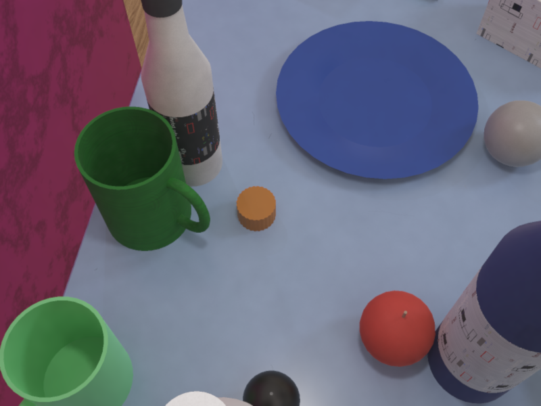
Tell me which of the ball at pixel (514,133) and the plate at pixel (377,99) sits nearer to the lens. The ball
how far is it the mug at pixel (133,160) to the ball at pixel (514,133)
Round it. Around 0.37 meters
What distance is the cap at pixel (256,208) from the camera at? Round it. Around 0.59 meters
depth of the mug at pixel (133,160)
Round it. Around 0.60 meters
Where along the depth axis is the point at (268,394), counting from the camera? Round it. Around 0.48 meters
Next: depth of the point at (351,97) minus depth of the point at (55,398). Round it. Around 0.25 meters
